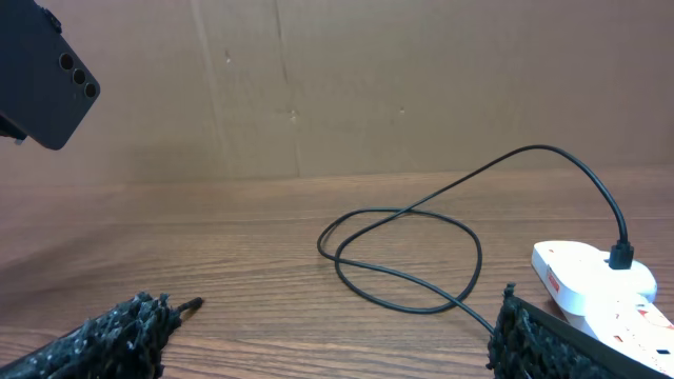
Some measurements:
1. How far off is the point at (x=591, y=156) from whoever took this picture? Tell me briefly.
Along the camera's viewing axis, the point at (x=591, y=156) is 22.8 inches out.
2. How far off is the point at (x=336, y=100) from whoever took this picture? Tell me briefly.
Along the camera's viewing axis, the point at (x=336, y=100) is 23.5 inches out.
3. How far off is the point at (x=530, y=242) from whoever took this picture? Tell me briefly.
Along the camera's viewing axis, the point at (x=530, y=242) is 16.2 inches out.
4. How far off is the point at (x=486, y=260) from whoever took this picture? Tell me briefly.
Along the camera's viewing axis, the point at (x=486, y=260) is 15.3 inches out.
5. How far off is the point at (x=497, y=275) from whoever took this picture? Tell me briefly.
Along the camera's viewing axis, the point at (x=497, y=275) is 14.4 inches out.
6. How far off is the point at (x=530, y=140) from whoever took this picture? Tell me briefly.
Along the camera's viewing axis, the point at (x=530, y=140) is 22.9 inches out.
